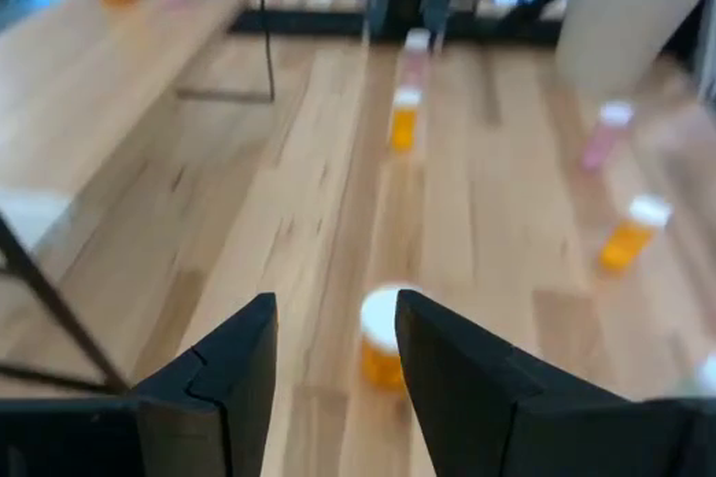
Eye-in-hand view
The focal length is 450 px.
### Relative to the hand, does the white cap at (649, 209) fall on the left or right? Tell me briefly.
Relative to my fingers, the white cap at (649, 209) is on my right.

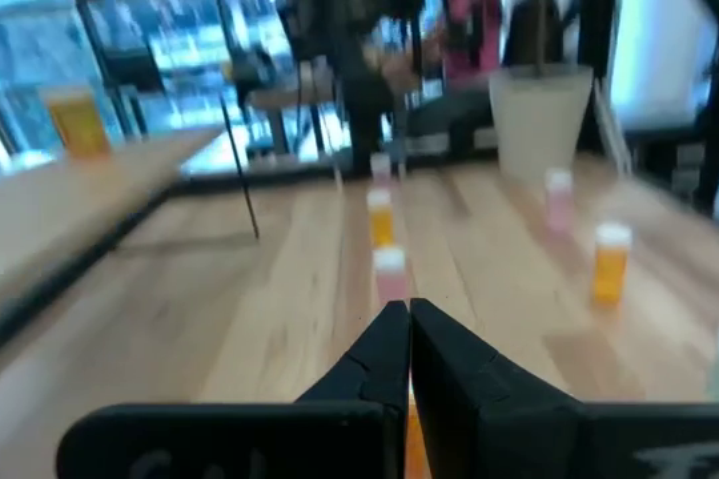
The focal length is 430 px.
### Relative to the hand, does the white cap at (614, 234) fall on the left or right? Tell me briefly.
Relative to my fingers, the white cap at (614, 234) is on my right.

